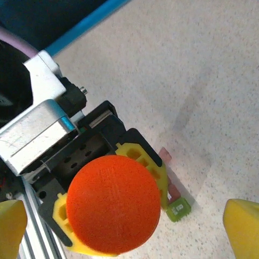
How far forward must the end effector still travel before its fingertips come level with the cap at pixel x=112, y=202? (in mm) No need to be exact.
10 mm
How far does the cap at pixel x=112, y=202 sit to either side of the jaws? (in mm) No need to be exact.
left 6 mm
